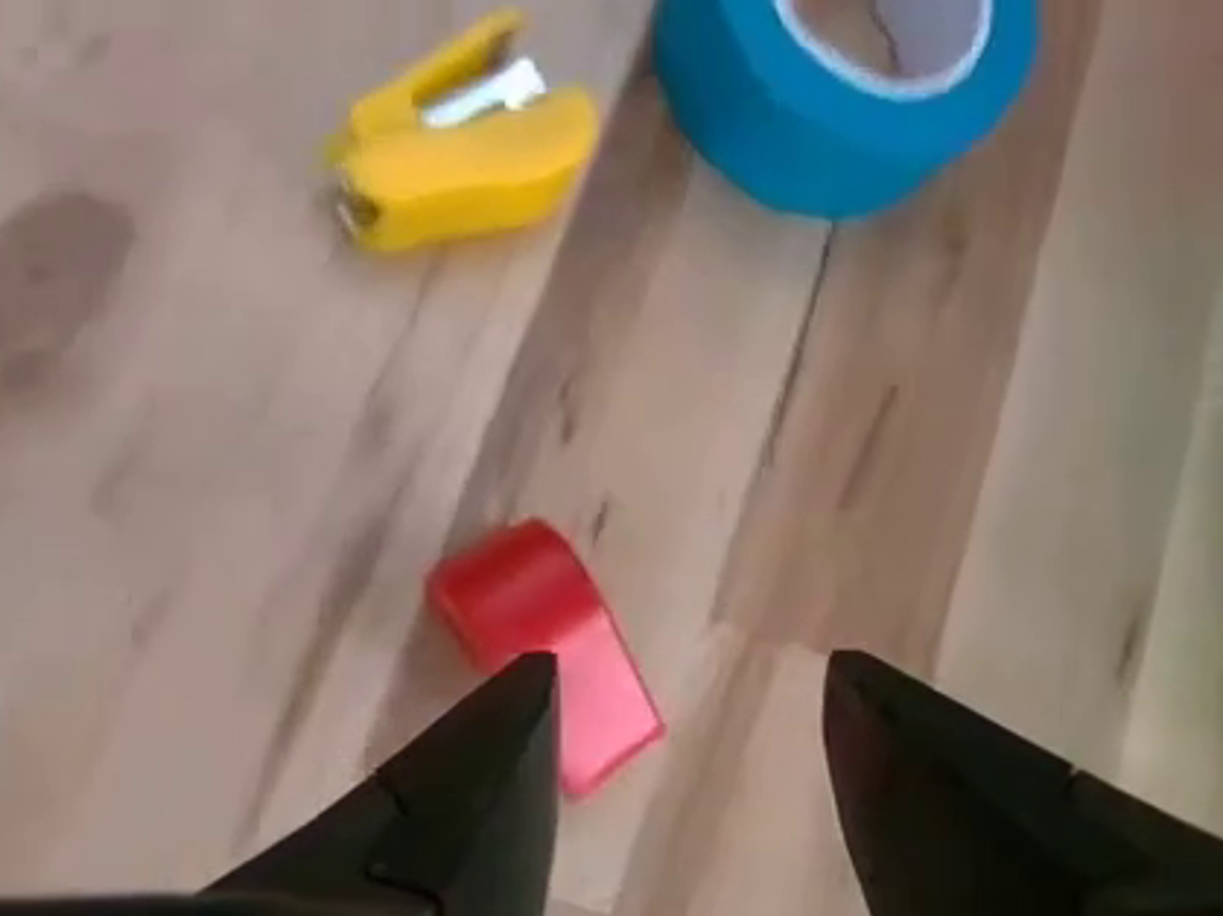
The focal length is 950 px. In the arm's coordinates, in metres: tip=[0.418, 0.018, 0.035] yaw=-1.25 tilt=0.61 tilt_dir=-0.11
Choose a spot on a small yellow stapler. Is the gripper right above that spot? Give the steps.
Small yellow stapler: pixel (465, 144)
Going straight down, the gripper lands at: (646, 688)
Offset right in the picture ≈ -0.028 m
Offset up in the picture ≈ 0.077 m
Picture right, in the arm's axes = (cos(yaw), sin(yaw)) = (cos(-1.25), sin(-1.25)) = (0.315, -0.949)
Picture up, in the arm's axes = (-sin(yaw), cos(yaw)) = (0.949, 0.315)
Move = offset right * picture right + offset up * picture up = -0.028 * (0.315, -0.949) + 0.077 * (0.949, 0.315) = (0.064, 0.051) m
Target = tip + move = (0.418, 0.018) + (0.064, 0.051) = (0.482, 0.069) m
Distance to move = sqrt(0.064^2 + 0.051^2) = 0.082 m
Lined up (within 0.02 m)? 0.082 >= 0.02, so no
